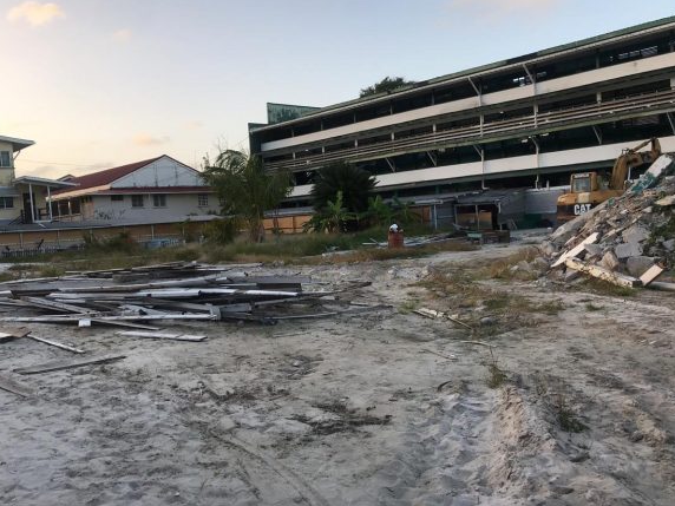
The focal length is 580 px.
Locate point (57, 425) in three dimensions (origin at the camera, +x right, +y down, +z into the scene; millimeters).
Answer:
(-2613, 1606, 5352)

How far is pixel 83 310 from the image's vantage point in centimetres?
1070

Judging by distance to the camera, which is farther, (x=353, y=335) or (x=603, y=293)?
(x=603, y=293)

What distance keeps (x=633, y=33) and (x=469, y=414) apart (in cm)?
3883

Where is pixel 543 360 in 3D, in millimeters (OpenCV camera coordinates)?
(2500, 1306, 7182)

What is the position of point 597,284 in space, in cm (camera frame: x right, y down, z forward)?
(539, 66, 1230)

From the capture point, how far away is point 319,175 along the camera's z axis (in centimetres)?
4096

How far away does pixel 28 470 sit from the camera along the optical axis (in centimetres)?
438

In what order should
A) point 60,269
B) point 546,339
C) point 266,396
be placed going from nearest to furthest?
point 266,396, point 546,339, point 60,269

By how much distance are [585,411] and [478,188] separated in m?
43.1

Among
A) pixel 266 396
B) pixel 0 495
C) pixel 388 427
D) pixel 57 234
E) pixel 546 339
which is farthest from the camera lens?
pixel 57 234

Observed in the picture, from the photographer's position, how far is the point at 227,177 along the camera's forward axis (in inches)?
1329

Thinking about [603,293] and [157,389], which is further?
[603,293]

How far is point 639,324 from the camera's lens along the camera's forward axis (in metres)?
8.74

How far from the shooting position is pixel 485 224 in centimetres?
3905

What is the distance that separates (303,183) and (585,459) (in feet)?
187

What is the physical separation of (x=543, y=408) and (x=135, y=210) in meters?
45.1

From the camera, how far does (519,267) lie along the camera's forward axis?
607 inches

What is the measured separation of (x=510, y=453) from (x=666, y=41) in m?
40.8

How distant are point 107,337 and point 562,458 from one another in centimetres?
724

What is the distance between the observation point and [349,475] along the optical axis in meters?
4.22

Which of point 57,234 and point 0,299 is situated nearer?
point 0,299

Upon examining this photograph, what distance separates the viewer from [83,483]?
416 cm
